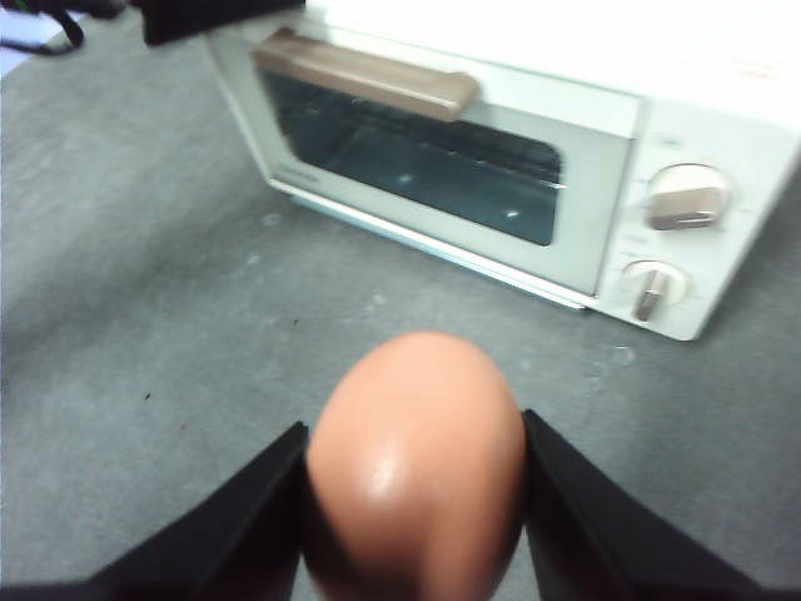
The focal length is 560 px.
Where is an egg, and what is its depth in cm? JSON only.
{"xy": [416, 457], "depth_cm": 8.9}
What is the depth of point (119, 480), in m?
0.39
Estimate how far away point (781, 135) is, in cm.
22.8
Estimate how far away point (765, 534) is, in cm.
32.1
